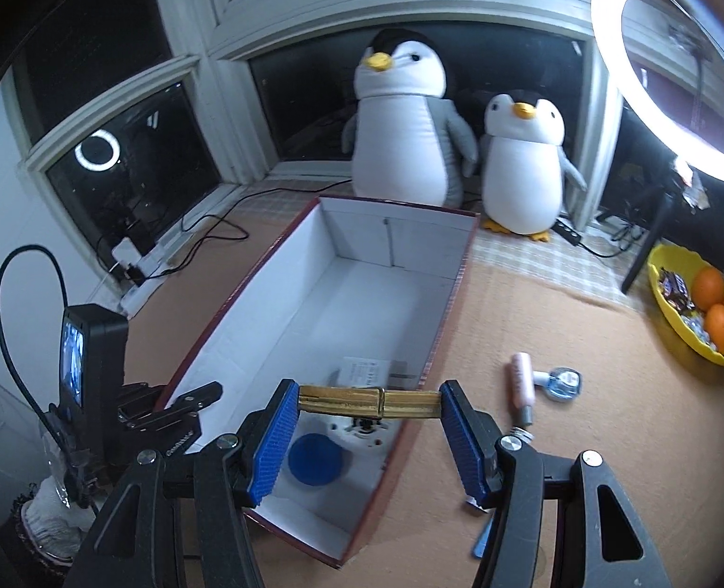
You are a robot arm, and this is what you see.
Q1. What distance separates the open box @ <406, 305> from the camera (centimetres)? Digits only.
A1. 34.2

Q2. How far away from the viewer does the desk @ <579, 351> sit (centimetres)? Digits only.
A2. 25.8

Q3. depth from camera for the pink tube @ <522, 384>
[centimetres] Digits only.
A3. 23.6

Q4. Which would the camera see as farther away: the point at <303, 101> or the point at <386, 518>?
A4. point at <303, 101>

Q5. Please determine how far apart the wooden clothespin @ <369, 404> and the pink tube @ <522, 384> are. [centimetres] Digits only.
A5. 20.0

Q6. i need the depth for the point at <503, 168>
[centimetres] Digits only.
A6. 33.2

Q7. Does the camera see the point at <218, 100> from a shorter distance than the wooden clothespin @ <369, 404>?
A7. No

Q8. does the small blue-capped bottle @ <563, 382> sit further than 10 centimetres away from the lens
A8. Yes

